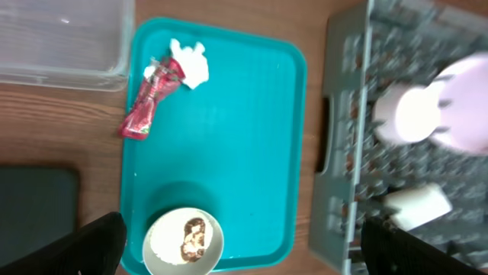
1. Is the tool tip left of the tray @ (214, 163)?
no
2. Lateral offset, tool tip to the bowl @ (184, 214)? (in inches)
From here, 3.8 inches left.
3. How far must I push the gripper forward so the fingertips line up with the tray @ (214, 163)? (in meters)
Looks like 0.299 meters.
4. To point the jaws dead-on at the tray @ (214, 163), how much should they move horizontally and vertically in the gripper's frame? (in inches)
Move 2.0 inches left and 6.2 inches down.
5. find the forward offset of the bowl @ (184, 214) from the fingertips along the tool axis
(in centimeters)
Looks like 23.6 centimeters.
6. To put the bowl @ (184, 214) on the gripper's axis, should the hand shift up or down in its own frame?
Shift down.
